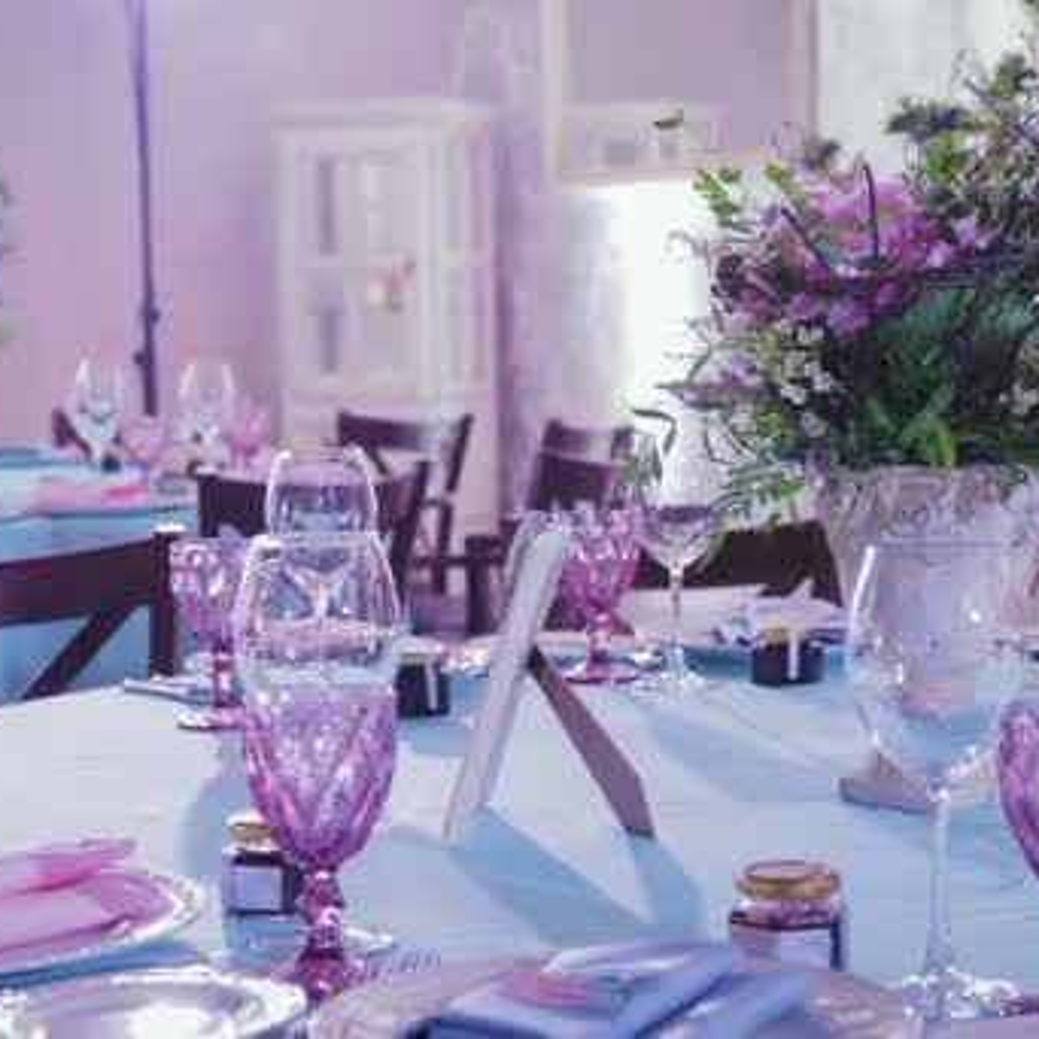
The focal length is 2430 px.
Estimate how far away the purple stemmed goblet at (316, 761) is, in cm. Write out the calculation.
Edge pixels: (316, 531), (316, 995)
Physical size ≈ 24.8 cm
Size in pixels = 995 − 531 = 464 px
Distance = focal length × physical size / size in pixels = 2430 × 24.8 / 464 = 129.9 cm
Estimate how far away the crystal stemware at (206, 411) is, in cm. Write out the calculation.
Edge pixels: (206, 360), (206, 461)
Physical size ≈ 20.3 cm
Size in pixels = 461 − 360 = 101 px
Distance = focal length × physical size / size in pixels = 2430 × 20.3 / 101 = 488.4 cm
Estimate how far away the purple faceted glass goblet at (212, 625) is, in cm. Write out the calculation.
Edge pixels: (206, 537), (206, 730)
Physical size ≈ 16.4 cm
Size in pixels = 730 − 537 = 193 px
Distance = focal length × physical size / size in pixels = 2430 × 16.4 / 193 = 206.5 cm
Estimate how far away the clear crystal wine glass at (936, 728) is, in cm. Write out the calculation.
Edge pixels: (932, 540), (932, 1020)
Physical size ≈ 25.8 cm
Size in pixels = 1020 − 540 = 480 px
Distance = focal length × physical size / size in pixels = 2430 × 25.8 / 480 = 130.6 cm
